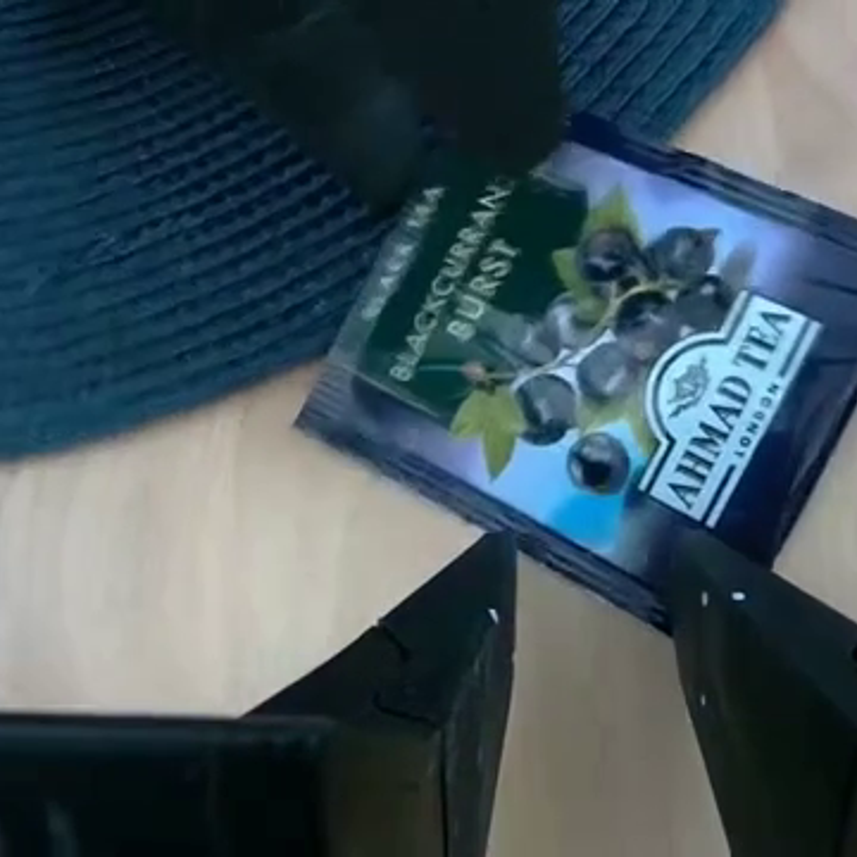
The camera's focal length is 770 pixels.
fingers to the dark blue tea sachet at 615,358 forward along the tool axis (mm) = 17
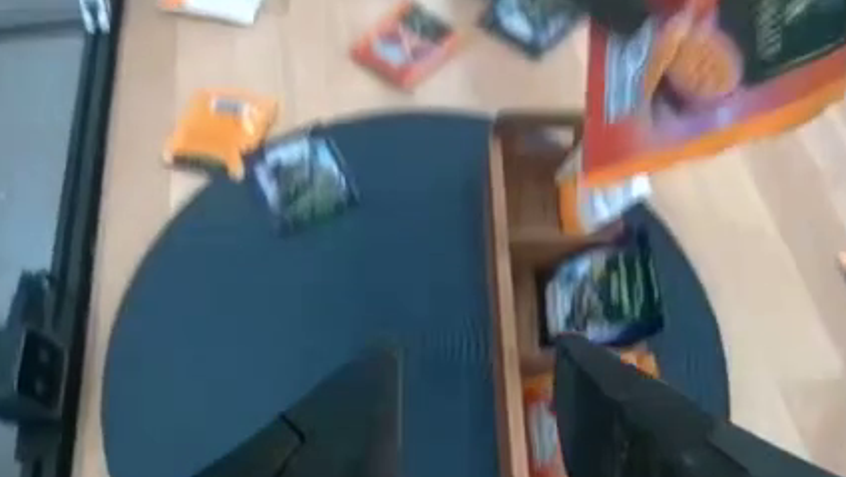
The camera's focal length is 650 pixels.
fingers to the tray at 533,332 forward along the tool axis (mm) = 266
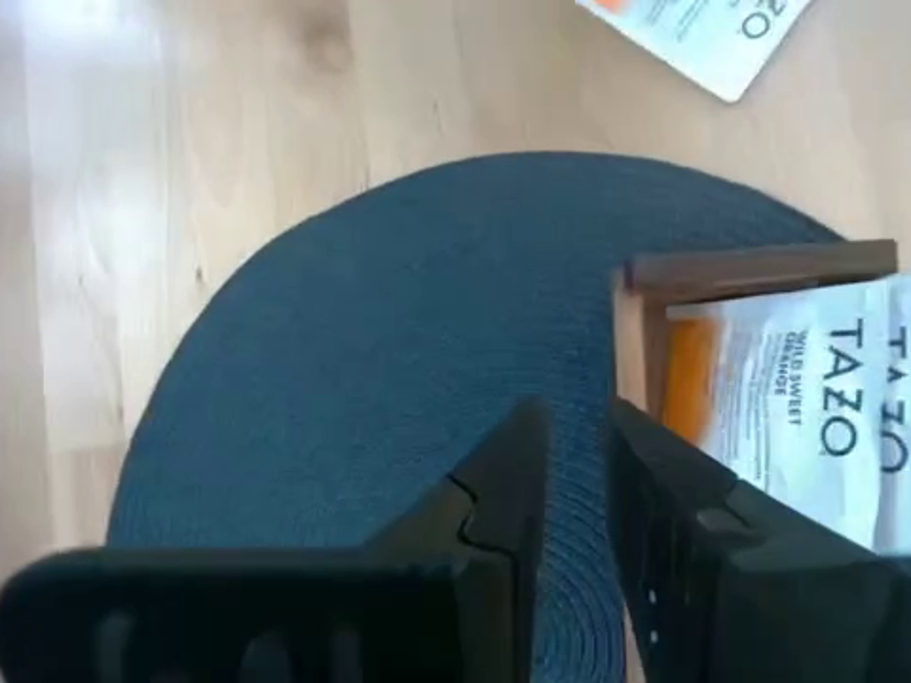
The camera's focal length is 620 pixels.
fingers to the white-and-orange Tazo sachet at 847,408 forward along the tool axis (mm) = 44
